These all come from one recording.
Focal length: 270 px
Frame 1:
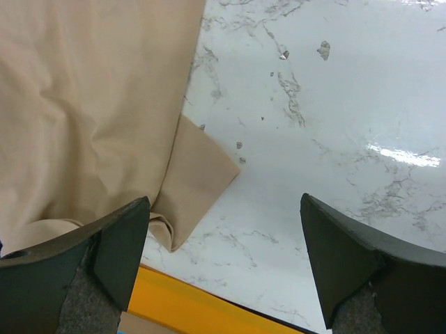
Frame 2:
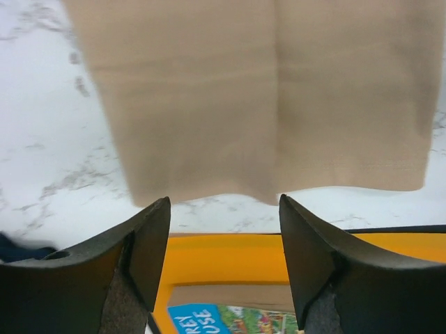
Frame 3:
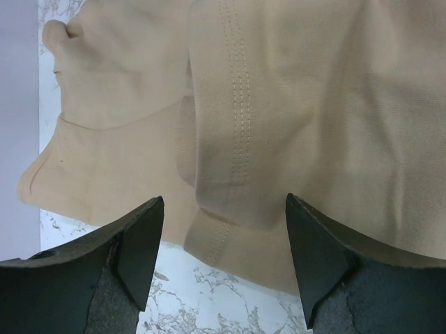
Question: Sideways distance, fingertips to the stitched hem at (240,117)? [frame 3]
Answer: 0.8 cm to the right

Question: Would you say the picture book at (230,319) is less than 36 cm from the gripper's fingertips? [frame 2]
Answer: Yep

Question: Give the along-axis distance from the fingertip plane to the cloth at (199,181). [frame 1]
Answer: 5.7 cm

